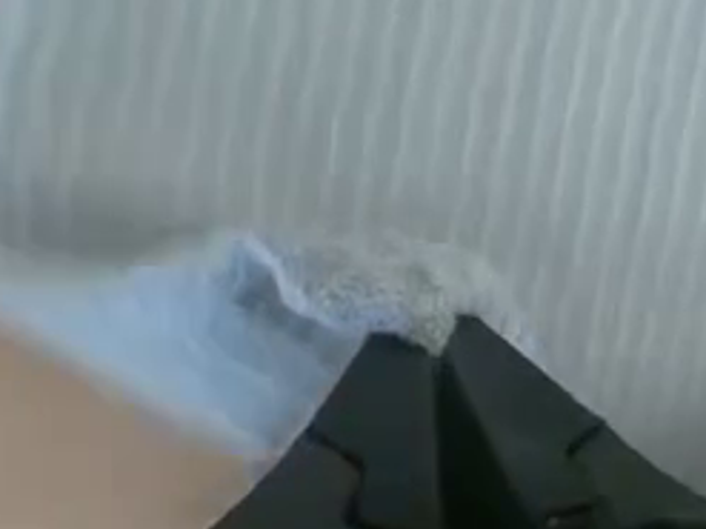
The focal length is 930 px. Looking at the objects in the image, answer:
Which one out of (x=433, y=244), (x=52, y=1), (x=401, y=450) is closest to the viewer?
(x=401, y=450)

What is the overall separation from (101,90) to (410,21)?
61 millimetres

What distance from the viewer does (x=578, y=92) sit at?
19.0 cm

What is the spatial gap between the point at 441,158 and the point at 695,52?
61 mm

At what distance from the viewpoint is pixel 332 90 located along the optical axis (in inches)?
6.97

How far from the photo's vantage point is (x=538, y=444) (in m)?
0.07

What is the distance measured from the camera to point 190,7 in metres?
0.17

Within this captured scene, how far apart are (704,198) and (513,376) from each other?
130 millimetres

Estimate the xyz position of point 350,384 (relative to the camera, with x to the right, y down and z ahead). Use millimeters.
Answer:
(0, 11, 86)

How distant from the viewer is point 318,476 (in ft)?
0.22

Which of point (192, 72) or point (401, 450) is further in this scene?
point (192, 72)

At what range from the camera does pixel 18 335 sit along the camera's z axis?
16.8cm

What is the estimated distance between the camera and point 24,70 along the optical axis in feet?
0.53

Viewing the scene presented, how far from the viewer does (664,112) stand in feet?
0.64

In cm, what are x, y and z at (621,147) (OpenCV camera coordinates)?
(5.6, -2.5, 19.5)

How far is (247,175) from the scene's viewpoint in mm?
175

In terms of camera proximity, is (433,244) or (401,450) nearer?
(401,450)

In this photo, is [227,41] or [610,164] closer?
[227,41]

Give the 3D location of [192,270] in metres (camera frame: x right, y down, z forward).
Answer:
(-0.028, 0.001, 0.160)

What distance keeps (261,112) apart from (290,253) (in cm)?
2.9

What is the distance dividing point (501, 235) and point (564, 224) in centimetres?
1.4

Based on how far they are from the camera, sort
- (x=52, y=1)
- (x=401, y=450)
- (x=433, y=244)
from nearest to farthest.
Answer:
(x=401, y=450) → (x=52, y=1) → (x=433, y=244)

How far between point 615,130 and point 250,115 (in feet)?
0.25
